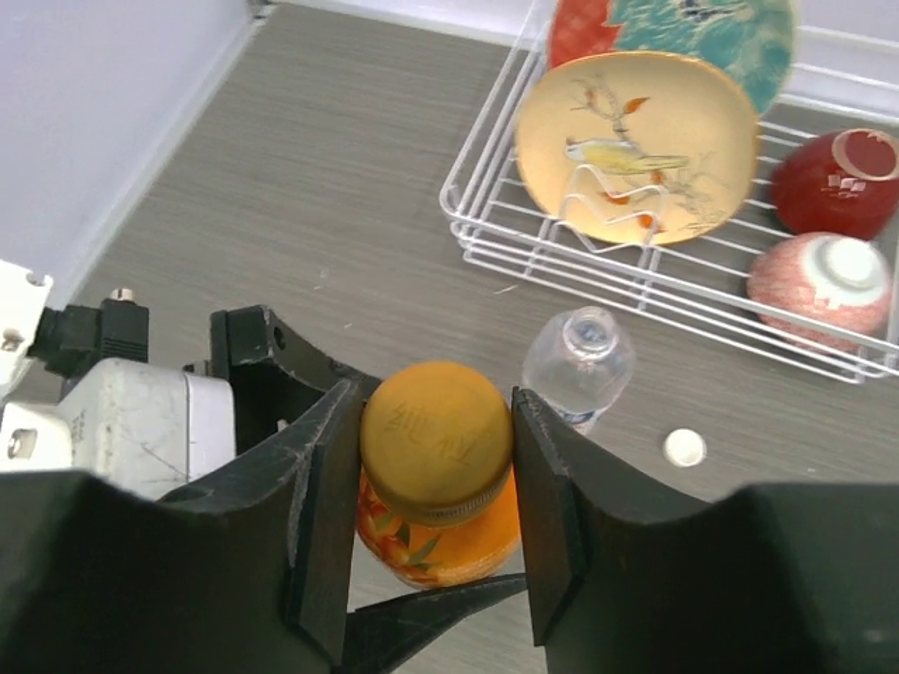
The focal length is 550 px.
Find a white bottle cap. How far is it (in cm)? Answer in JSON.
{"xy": [684, 445], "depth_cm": 46.4}
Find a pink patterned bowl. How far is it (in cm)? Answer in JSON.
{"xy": [832, 280], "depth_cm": 44.5}
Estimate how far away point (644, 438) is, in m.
0.479
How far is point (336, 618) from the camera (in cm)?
11.0
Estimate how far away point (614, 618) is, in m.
0.062
